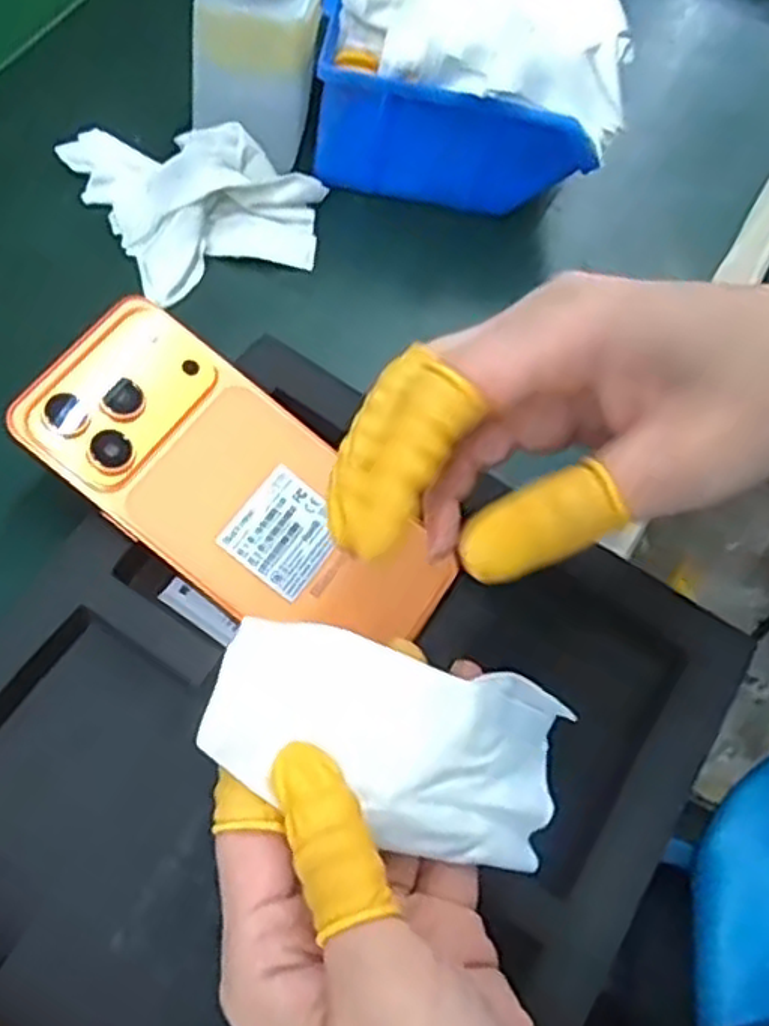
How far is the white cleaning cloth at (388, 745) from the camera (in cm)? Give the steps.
Opposite edges: (201, 717), (554, 811)
Actual span: about 9.5 cm
Span in the image = sqrt((554 - 201)^2 + (811 - 717)^2) = 365 px
Focal length: about 870 px
Distance = focal length * actual span / span in the image = 870 * 9.5 / 365 = 22.6 cm
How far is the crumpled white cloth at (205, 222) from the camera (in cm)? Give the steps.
Opposite edges: (81, 194), (326, 194)
Actual span: about 11.6 cm
Span in the image = 326 - 81 = 245 px
Distance = focal length * actual span / span in the image = 870 * 11.6 / 245 = 41.2 cm
